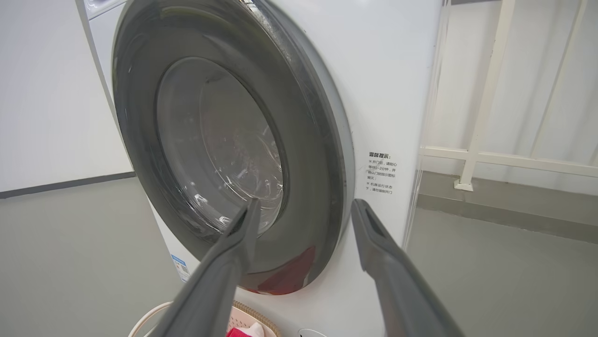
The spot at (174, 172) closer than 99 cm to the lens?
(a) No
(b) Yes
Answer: b
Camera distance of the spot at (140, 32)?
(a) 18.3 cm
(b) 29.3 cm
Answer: b
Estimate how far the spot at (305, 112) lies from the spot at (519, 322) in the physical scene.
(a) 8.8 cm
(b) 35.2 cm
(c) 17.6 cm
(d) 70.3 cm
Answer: d
